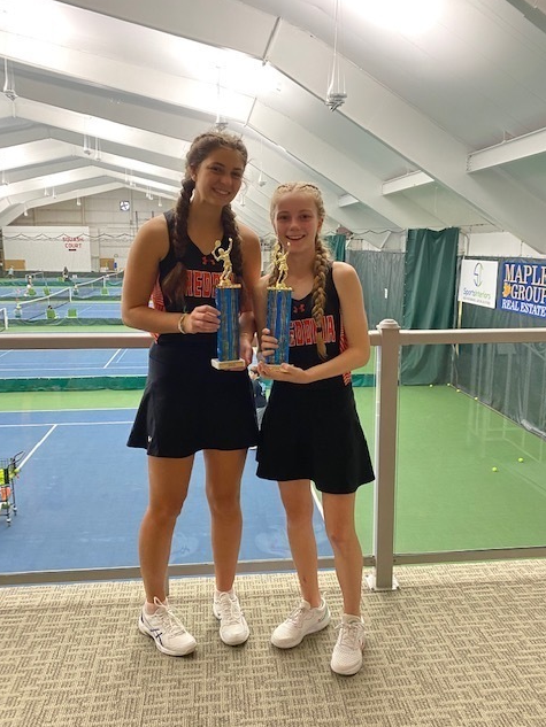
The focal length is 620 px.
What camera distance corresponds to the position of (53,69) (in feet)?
22.4

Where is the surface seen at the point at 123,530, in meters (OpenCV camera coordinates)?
(-1.34, 1.50, 5.54)

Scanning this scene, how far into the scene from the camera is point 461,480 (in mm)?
4465

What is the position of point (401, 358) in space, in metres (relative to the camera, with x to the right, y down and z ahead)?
(0.45, -0.02, 2.15)

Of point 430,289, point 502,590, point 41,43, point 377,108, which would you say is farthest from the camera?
point 430,289

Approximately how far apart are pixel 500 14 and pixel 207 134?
8.96ft

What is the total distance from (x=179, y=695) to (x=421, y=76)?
186 inches

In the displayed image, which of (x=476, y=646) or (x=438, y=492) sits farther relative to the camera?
(x=438, y=492)

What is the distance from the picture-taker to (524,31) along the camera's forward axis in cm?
352

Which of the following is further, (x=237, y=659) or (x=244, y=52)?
(x=244, y=52)

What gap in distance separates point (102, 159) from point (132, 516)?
37.3 ft

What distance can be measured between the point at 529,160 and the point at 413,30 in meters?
2.00

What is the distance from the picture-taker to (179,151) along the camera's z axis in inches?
428

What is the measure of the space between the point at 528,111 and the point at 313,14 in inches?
69.6

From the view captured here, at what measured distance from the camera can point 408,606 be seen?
6.71 ft

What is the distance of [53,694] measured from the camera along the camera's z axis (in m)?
1.64

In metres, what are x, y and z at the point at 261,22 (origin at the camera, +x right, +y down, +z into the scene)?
(-0.09, -2.69, 4.87)

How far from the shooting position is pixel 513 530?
4.16m

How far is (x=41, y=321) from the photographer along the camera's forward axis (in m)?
13.7

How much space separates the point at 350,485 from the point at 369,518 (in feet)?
2.55

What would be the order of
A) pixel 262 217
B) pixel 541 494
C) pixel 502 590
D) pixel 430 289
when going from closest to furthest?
pixel 502 590, pixel 541 494, pixel 430 289, pixel 262 217

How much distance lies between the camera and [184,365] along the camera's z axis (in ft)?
5.45

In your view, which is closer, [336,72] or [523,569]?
[523,569]
